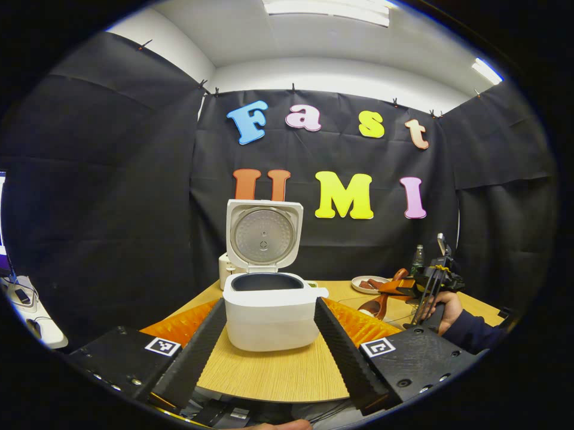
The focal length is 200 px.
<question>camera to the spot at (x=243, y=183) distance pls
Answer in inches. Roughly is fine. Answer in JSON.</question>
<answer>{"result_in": 38}</answer>
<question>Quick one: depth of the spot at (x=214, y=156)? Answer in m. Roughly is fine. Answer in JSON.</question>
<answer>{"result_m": 0.96}</answer>
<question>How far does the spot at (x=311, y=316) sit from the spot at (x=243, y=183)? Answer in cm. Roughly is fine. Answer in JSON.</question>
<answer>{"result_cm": 81}</answer>
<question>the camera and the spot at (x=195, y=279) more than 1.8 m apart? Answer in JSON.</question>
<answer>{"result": false}</answer>
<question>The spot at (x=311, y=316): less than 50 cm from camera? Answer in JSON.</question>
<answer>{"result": true}</answer>
